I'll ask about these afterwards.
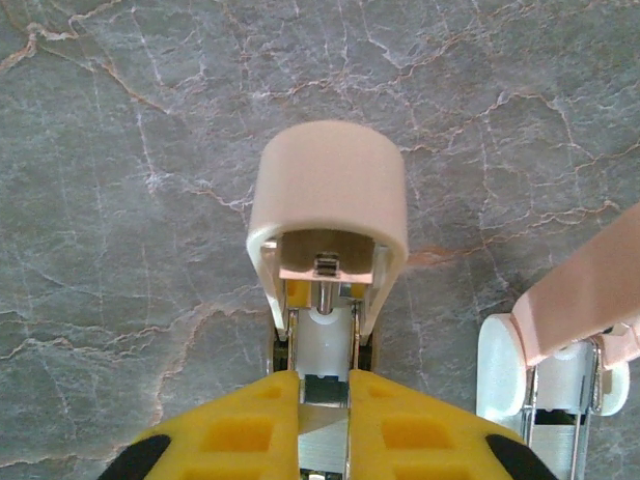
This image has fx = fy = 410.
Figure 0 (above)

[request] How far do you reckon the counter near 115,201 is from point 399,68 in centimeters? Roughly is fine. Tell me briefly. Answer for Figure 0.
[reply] Estimated: 9 cm.
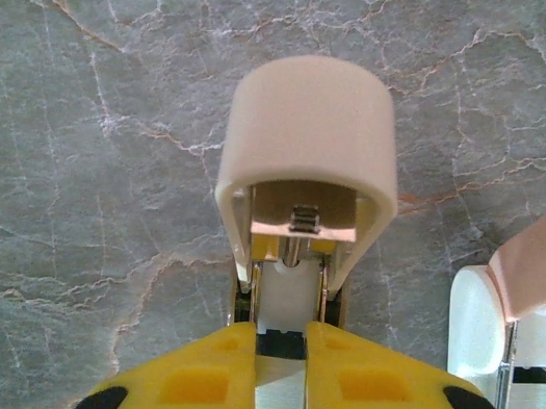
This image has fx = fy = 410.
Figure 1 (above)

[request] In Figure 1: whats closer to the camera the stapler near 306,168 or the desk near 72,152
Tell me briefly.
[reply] I'd say the stapler.
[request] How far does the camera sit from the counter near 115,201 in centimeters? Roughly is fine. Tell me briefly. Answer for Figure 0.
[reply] About 12 cm from the camera.
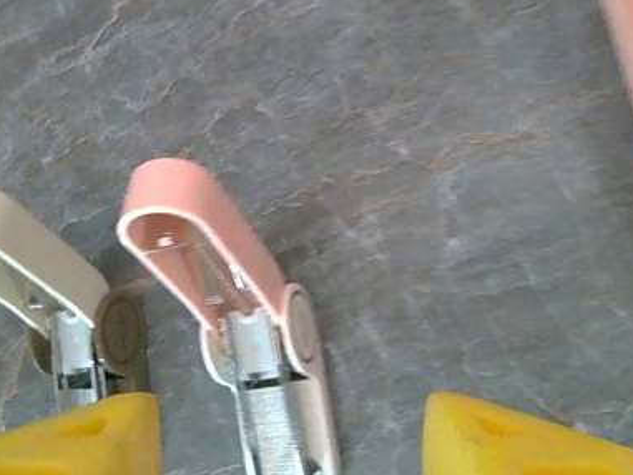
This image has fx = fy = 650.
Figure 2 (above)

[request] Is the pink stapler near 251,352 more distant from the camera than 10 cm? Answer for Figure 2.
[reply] Yes.
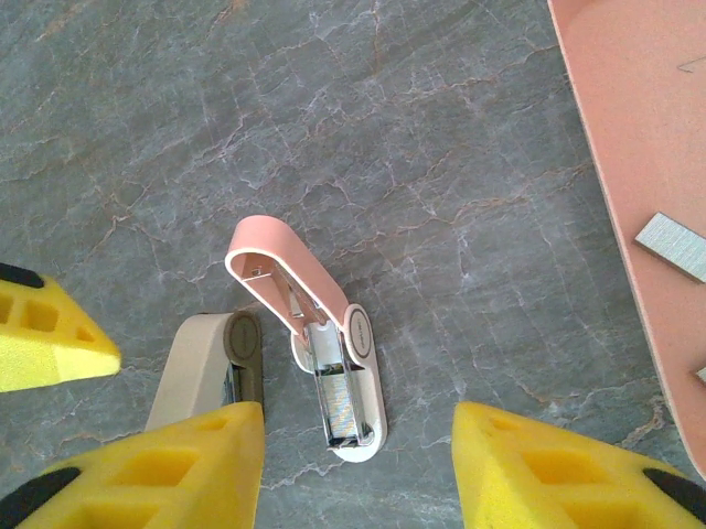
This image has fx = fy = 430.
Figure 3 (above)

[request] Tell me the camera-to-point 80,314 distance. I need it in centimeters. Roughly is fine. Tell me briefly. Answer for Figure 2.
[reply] The camera is 19 cm from point 80,314.
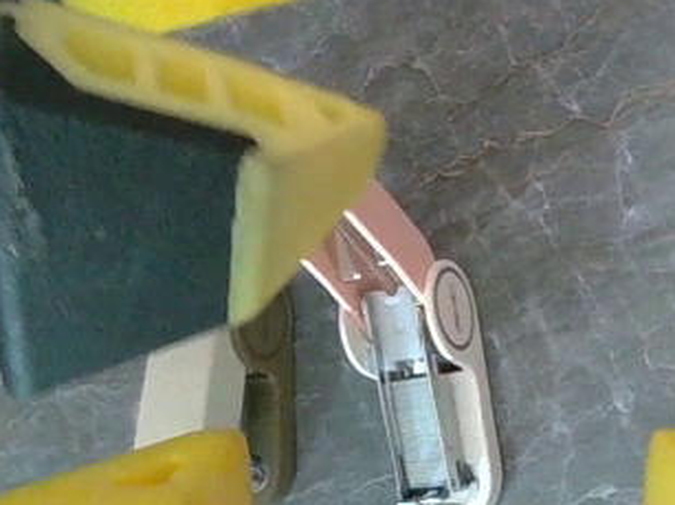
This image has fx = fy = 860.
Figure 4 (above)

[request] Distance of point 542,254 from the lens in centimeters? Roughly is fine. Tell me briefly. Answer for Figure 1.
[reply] About 8 cm from the camera.
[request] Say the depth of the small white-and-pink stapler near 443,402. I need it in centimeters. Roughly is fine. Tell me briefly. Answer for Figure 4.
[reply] Estimated at 22 cm.
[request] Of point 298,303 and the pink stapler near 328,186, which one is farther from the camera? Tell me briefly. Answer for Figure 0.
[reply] That would be point 298,303.
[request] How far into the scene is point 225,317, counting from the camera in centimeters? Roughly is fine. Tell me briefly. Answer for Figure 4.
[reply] Close to 14 cm.
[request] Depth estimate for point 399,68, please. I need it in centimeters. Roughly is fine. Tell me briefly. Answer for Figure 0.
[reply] That's 12 cm.
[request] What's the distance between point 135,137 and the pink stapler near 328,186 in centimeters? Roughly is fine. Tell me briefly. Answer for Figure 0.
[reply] Approximately 9 cm.
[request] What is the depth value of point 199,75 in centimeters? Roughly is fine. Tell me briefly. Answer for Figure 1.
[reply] Around 11 cm.
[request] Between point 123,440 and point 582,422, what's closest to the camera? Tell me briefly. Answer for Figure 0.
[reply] Point 582,422 is nearer.
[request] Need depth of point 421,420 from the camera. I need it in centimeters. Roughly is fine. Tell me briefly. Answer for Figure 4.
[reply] Approximately 22 cm.
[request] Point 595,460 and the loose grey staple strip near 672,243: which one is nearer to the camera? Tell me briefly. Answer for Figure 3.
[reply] It's point 595,460.
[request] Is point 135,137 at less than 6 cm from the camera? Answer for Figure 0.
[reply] No.
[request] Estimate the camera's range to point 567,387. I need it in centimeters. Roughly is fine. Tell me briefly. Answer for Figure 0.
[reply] About 10 cm from the camera.
